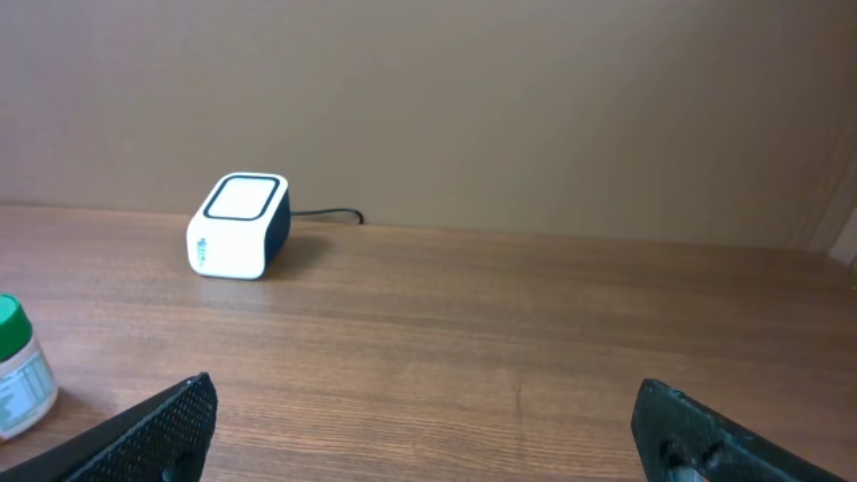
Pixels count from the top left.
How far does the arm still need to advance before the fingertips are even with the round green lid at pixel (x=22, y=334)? The approach-axis offset between the TCP and the round green lid at pixel (x=22, y=334) is 15.7 cm.
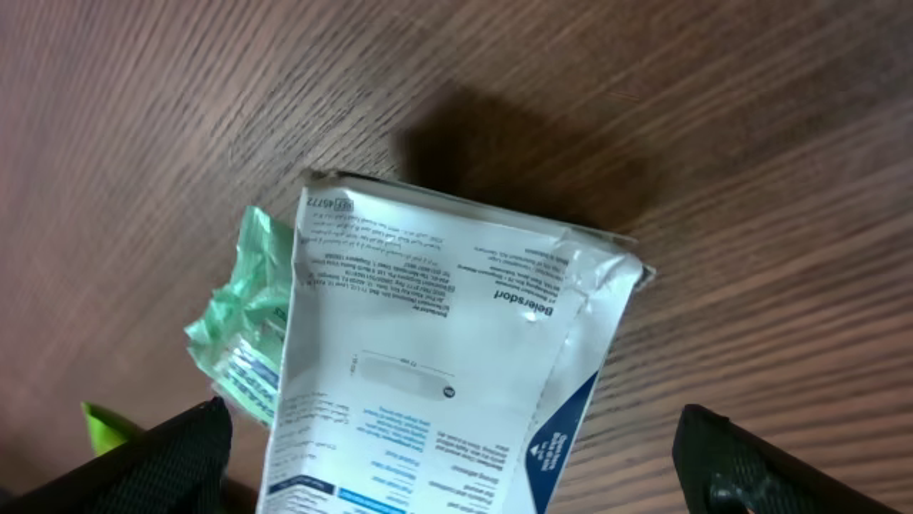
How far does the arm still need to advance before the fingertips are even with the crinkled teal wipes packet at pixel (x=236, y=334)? The approach-axis offset between the TCP and the crinkled teal wipes packet at pixel (x=236, y=334) is 4.8 cm.
